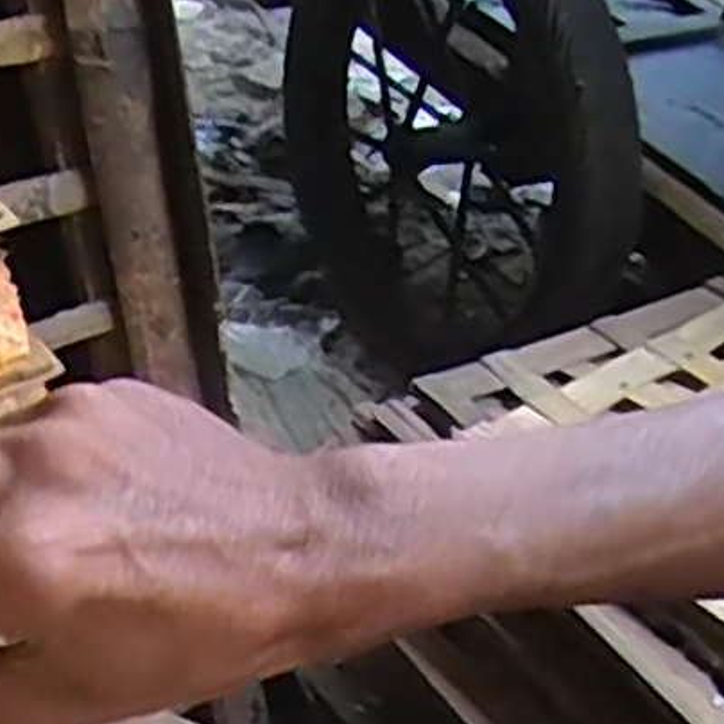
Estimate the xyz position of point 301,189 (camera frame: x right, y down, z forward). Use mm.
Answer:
(-78, -226, 1474)

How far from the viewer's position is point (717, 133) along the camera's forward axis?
122.5 centimetres

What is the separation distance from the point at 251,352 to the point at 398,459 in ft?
3.116

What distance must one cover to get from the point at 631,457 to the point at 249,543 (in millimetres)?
122

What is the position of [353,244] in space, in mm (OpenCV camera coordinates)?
(-10, -153, 1470)

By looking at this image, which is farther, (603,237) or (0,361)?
(603,237)

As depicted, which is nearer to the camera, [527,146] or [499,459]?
[499,459]

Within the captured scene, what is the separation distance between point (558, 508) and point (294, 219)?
1207 millimetres

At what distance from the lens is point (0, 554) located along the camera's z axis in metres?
0.265

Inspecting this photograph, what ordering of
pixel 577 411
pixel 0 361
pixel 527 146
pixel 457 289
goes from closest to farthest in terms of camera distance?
pixel 0 361, pixel 577 411, pixel 527 146, pixel 457 289

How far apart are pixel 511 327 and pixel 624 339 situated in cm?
40.8

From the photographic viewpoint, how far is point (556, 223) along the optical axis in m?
1.143

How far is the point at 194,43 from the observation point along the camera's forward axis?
7.033ft

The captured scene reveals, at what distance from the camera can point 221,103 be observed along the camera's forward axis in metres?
1.859

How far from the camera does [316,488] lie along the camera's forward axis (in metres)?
0.327

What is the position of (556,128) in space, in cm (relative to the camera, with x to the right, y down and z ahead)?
(18.4, -22.1, 105.4)

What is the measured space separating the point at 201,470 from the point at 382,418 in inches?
19.56

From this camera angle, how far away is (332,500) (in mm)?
325

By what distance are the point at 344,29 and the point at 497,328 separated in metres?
0.412

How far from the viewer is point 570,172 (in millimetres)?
1083

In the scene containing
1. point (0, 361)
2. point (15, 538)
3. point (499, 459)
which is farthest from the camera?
point (0, 361)

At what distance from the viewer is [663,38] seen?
4.610ft

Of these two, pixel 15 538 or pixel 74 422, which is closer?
pixel 15 538
